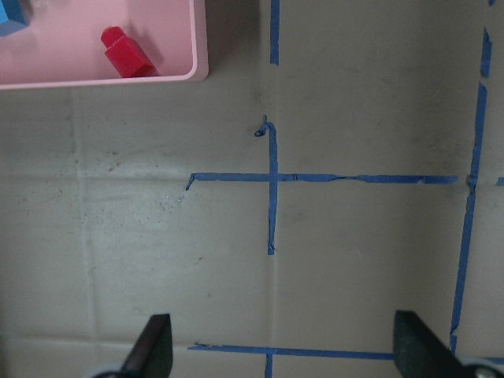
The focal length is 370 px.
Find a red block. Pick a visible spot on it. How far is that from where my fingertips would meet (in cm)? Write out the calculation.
Where the fingertips would meet: at (280, 320), depth ~ 16.0 cm
Red block: at (124, 54), depth ~ 40.8 cm
Ahead = object depth - fingertip depth = 40.8 - 16.0 = 24.8 cm
Right of the fingertips ~ -15.5 cm
Down from the fingertips ~ -20.8 cm
Total distance = sqrt(ahead**2 + right**2 + down**2) = sqrt(24.8**2 + (-15.5)**2 + (-20.8)**2) = 35.9 cm
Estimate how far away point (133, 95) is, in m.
0.450
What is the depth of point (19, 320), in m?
0.522
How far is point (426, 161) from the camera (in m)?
0.437
